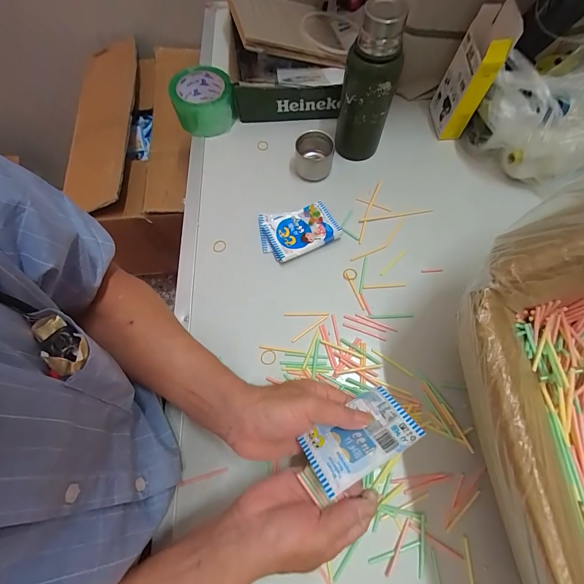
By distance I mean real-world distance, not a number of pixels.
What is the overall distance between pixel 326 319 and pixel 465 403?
0.675 ft

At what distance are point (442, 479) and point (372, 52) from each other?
531mm

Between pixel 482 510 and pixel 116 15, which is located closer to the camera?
pixel 482 510

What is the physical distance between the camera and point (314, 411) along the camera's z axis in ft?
0.930

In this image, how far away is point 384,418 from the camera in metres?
0.303

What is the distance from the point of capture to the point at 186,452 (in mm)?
381

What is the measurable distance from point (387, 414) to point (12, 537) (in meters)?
0.284

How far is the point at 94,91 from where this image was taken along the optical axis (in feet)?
3.201

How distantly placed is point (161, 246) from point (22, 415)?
1.920 feet

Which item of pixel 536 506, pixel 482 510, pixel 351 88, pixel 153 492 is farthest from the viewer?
pixel 351 88

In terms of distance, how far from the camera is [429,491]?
36.0cm

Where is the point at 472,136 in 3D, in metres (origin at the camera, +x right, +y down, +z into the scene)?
(0.310, -0.266, 0.553)

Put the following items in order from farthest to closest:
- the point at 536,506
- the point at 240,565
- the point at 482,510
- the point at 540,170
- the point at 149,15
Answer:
the point at 149,15, the point at 540,170, the point at 482,510, the point at 240,565, the point at 536,506

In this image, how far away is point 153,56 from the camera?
83.1 cm

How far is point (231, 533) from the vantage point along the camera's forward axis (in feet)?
0.864

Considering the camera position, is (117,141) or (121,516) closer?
(121,516)

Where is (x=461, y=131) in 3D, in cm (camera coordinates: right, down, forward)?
(29.4, -27.7, 55.8)

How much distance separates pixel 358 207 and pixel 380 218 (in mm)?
40

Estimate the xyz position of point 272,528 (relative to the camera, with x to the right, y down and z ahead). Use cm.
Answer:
(-1.7, 20.1, 25.8)

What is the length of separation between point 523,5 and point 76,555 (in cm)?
83.5

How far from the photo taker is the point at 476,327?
25.5cm

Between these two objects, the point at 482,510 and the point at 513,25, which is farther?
the point at 513,25

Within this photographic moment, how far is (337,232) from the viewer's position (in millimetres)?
485
